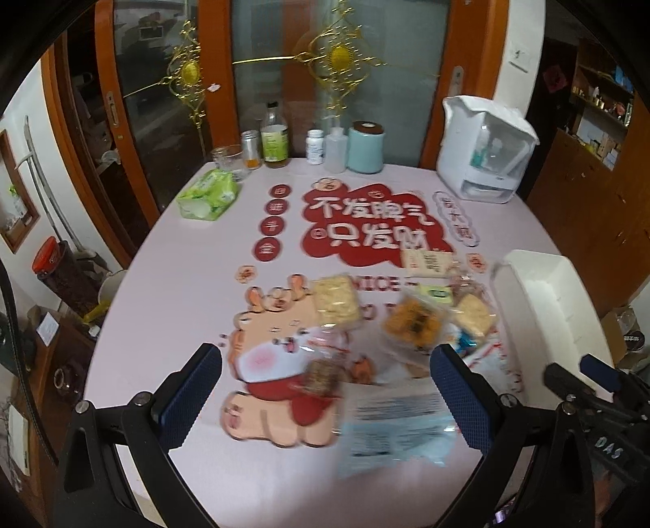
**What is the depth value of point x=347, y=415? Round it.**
Approximately 0.26 m

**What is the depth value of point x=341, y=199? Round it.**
Approximately 0.57 m

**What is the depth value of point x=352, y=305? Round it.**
Approximately 0.36 m

